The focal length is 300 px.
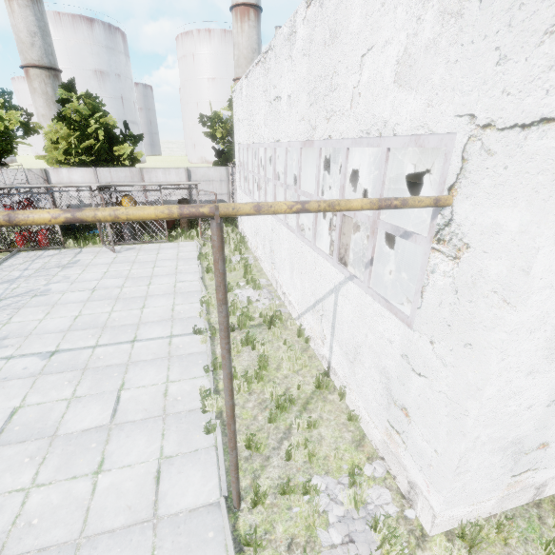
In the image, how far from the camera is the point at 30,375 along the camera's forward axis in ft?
23.7

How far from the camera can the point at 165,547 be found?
13.4 feet

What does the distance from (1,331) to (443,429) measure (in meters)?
11.5

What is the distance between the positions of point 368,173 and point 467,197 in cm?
335

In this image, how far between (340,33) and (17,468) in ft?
30.8

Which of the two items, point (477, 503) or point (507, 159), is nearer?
point (507, 159)

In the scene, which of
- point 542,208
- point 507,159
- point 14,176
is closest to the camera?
point 542,208

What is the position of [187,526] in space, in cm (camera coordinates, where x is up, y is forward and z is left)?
(-365, 431, 132)

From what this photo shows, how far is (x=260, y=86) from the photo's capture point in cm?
1133

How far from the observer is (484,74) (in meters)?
2.99

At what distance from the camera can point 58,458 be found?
5.27m

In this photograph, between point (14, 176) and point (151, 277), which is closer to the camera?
point (151, 277)

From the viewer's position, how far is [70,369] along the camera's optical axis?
7434 millimetres

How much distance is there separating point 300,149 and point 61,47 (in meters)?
104

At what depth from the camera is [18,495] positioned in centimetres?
468

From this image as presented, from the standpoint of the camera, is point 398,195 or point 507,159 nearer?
point 507,159

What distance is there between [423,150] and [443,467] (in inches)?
892

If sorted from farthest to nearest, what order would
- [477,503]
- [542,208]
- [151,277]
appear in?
[151,277] → [477,503] → [542,208]

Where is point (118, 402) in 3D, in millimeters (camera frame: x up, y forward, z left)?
(-2715, 6487, 3449)

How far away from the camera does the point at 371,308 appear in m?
5.25

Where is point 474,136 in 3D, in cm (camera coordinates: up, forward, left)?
(141, 313, -198)

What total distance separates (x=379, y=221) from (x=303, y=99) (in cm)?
434

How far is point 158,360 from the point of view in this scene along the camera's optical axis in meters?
7.82
